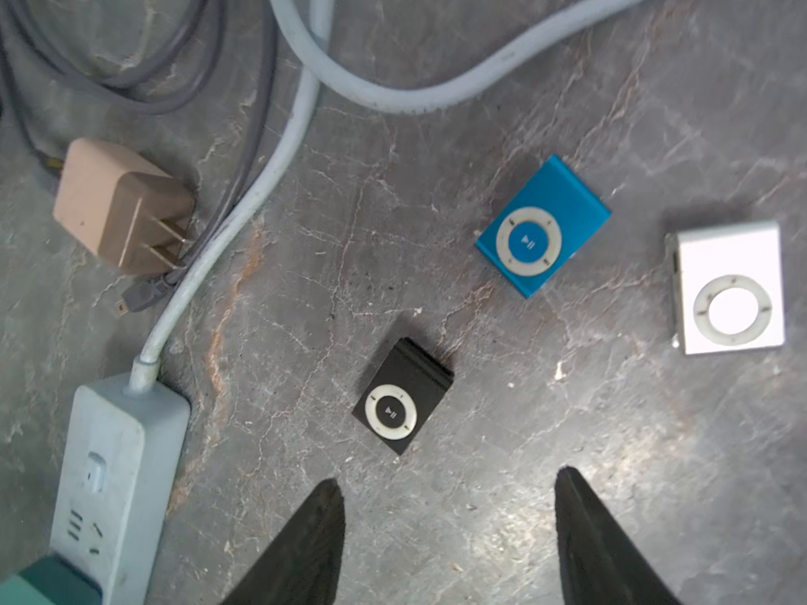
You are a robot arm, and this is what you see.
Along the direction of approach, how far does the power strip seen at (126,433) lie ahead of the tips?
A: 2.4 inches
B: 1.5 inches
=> A: 2.4 inches
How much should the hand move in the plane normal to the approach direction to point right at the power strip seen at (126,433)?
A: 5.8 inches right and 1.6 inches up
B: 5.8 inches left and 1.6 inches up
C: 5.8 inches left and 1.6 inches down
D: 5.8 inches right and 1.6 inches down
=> C: 5.8 inches left and 1.6 inches down
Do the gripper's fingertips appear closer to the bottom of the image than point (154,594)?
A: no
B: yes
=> A: no
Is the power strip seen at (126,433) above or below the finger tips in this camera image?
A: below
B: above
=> B: above
